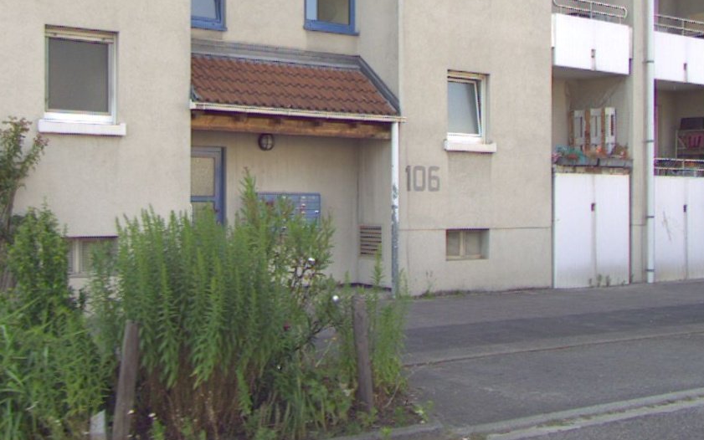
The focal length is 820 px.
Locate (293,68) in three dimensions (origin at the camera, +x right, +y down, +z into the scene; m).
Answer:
(-0.93, -2.26, 12.65)

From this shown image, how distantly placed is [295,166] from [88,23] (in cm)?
429

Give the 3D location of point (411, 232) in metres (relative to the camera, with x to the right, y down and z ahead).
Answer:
(0.88, 0.18, 13.27)

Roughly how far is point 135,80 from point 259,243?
5746mm

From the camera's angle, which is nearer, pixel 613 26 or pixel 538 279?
pixel 538 279

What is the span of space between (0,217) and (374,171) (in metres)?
6.14

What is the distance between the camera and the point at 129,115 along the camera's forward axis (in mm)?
10196

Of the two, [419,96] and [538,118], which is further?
[538,118]

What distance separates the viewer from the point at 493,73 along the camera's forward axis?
1433 cm

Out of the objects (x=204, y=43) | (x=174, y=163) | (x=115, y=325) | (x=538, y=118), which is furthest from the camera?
(x=538, y=118)

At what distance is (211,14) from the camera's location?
39.7 ft

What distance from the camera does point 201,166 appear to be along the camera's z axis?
12157mm

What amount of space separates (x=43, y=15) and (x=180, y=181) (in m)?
2.67

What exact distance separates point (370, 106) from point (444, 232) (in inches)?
99.4

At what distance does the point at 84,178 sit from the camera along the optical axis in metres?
9.86

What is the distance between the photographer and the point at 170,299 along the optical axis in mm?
4934

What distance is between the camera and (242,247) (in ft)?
18.7

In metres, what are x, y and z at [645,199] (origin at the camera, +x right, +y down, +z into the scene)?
(5.53, -0.40, 16.84)

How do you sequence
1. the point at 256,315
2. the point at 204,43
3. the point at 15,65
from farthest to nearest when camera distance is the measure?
the point at 204,43 → the point at 15,65 → the point at 256,315

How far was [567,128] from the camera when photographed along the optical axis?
56.6 ft

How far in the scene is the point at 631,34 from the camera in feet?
54.7

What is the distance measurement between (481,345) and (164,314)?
4821 millimetres

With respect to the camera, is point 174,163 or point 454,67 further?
point 454,67
